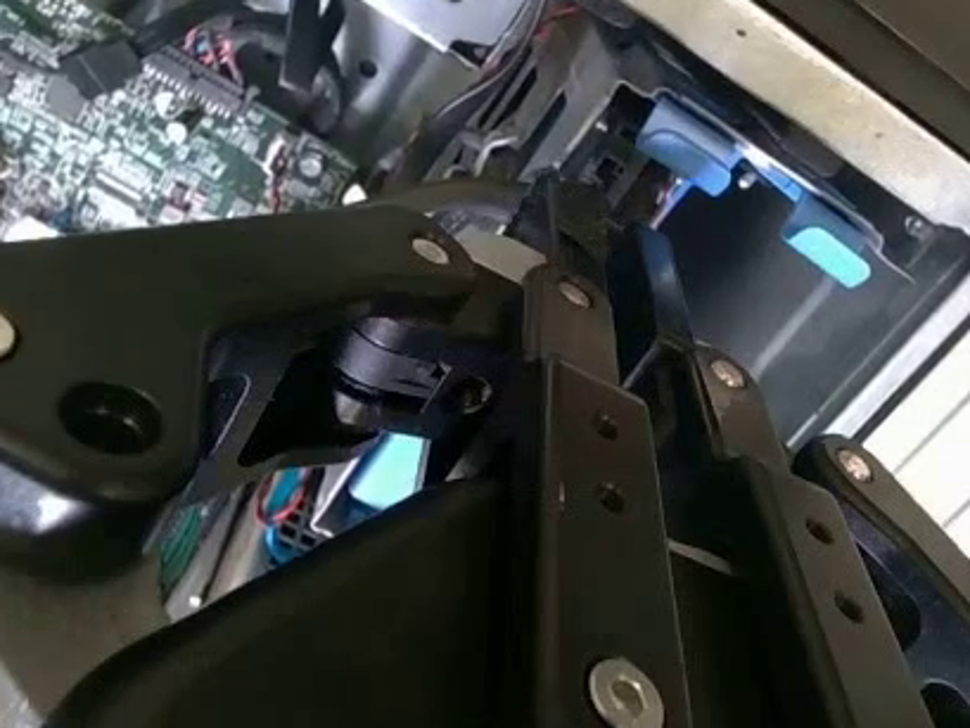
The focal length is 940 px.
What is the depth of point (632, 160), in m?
0.164
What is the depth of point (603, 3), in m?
0.164
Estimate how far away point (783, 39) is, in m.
0.140
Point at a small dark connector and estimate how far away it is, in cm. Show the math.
Position in the image: (98, 67)
Endpoints: (69, 81), (137, 52)
Apparent size = √((137 - 69)² + (81 - 52)²) = 74 px
Actual size ≈ 2.0 cm
Distance = focal length · actual size / apparent size = 940 · 2.0 / 74 = 25.4 cm
